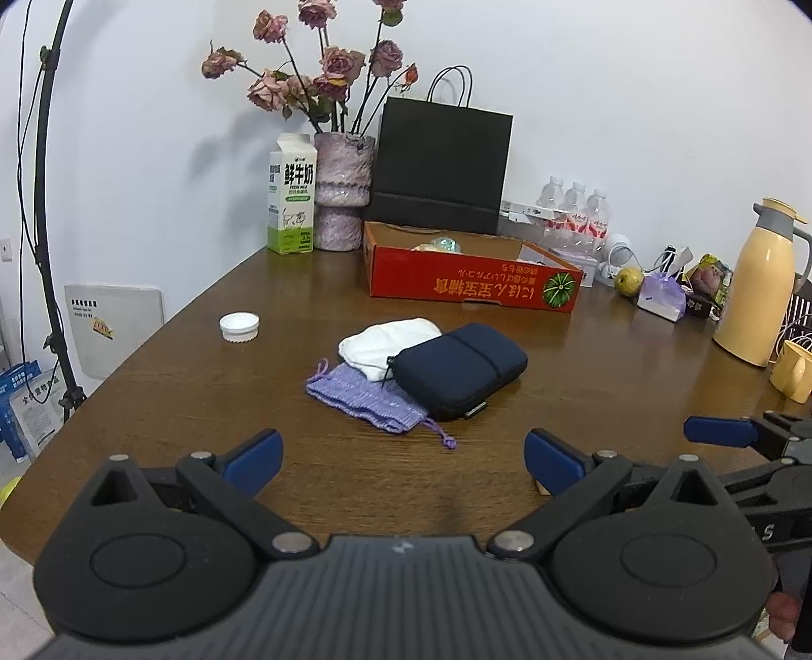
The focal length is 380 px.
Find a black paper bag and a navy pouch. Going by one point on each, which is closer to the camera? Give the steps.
Black paper bag: pixel (438, 172), depth ≈ 69.8 cm
Navy pouch: pixel (452, 372), depth ≈ 29.5 cm
Depths: 29.5 < 69.8
Answer: navy pouch
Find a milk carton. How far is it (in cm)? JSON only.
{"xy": [292, 179], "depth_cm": 64.3}
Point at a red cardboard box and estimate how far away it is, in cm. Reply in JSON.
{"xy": [488, 271], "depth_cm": 52.7}
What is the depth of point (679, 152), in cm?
75.7
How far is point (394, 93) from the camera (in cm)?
71.6
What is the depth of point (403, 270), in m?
0.510
